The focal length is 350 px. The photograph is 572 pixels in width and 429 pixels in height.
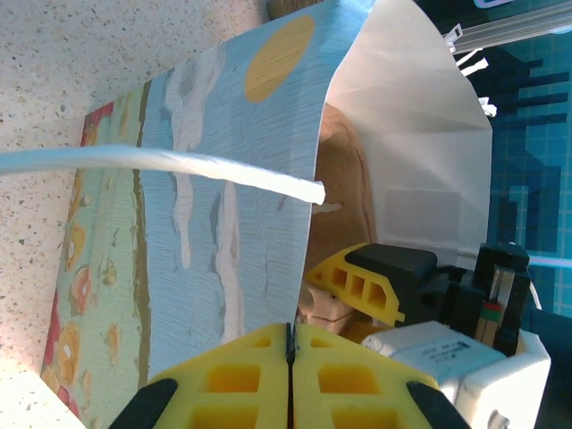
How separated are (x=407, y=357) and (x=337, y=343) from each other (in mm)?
34

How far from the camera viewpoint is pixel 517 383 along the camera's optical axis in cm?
9.7

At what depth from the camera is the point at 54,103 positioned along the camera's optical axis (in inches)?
10.38

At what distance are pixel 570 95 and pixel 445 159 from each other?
71.3 centimetres

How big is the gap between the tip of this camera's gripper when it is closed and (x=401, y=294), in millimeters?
70

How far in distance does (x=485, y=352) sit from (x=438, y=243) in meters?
0.11

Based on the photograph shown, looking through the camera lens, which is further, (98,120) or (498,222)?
(498,222)

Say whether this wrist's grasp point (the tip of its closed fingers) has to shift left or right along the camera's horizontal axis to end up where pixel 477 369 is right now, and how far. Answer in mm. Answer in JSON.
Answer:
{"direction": "right", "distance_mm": 51}

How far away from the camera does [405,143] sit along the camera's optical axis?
0.21 m

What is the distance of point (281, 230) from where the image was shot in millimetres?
104

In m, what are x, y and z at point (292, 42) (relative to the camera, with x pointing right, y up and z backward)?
(0.002, 0.055, -0.110)

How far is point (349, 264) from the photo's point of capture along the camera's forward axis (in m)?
0.17

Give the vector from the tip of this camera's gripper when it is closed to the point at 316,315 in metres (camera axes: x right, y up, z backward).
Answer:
(0.014, -0.015, -0.078)

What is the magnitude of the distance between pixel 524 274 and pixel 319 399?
0.357ft

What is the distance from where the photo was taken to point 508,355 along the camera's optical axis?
122 mm

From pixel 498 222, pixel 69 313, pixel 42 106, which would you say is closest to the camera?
pixel 69 313

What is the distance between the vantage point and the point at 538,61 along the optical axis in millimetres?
735

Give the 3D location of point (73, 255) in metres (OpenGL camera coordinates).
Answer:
(-0.152, -0.029, -0.247)

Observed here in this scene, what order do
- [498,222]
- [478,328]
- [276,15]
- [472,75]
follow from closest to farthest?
[478,328]
[276,15]
[498,222]
[472,75]

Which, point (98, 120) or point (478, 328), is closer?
point (478, 328)

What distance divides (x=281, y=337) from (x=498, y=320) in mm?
92

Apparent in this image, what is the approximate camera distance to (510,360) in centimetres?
10.4

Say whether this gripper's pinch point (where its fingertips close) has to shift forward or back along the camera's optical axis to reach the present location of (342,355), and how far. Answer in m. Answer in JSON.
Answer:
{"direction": "back", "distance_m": 0.022}

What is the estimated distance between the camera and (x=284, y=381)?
0.202 feet

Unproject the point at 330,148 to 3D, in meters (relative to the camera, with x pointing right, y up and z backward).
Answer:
(0.027, 0.039, -0.209)

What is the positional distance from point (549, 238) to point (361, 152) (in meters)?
0.68
